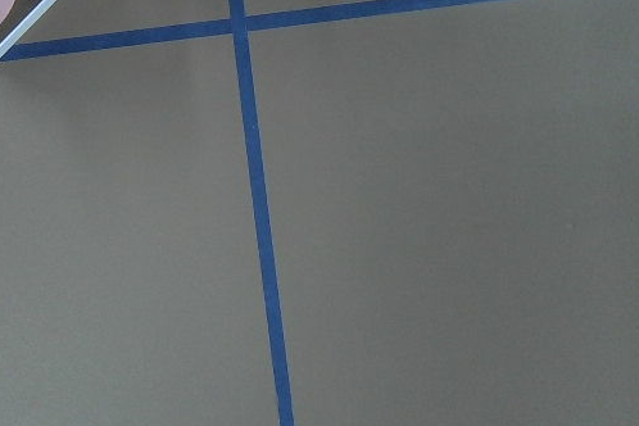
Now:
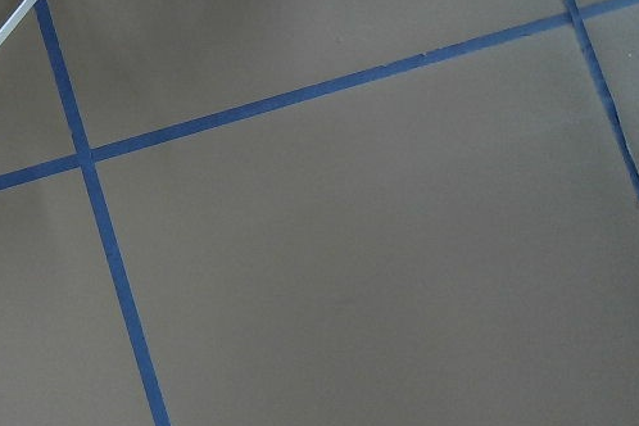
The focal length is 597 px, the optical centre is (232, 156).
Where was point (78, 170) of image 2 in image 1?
[230, 36]
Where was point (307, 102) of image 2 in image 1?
[492, 3]
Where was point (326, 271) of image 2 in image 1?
[472, 191]
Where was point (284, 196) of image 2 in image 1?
[443, 104]
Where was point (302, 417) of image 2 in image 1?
[413, 332]
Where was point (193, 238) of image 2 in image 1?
[337, 129]
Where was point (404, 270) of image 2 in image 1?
[558, 207]
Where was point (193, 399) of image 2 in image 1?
[307, 291]
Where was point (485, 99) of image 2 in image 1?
out of view
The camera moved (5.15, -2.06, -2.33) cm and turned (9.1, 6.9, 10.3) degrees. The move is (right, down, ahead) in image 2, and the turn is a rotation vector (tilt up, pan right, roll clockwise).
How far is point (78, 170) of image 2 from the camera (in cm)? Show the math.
Match in image 1: (230, 36)
Lens distortion: small
Corrected for the turn = (230, 36) rotated by (-9.1, -6.9, -10.3) degrees = (146, 140)
Disparity in x = 146 - 78 = 68 px
Pixels from centre = 146 - 232 = -86 px
Depth = (focal length · move right - pixels from centre · move ahead) / disparity = (597 · 5.15 - (-86) · (-2.33)) / 68 = (3074.55 - 200.38) / 68 = 2874.17 / 68 = 42.3 cm
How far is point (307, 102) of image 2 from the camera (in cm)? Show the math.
Match in image 1: (492, 3)
Lens distortion: small
Corrected for the turn = (492, 3) rotated by (-9.1, -6.9, -10.3) degrees = (383, 70)
Disparity in x = 383 - 307 = 76 px
Pixels from centre = 383 - 232 = 151 px
Depth = (focal length · move right - pixels from centre · move ahead) / disparity = (597 · 5.15 - 151 · (-2.33)) / 76 = (3074.55 - (-351.83)) / 76 = 3426.38 / 76 = 45.1 cm
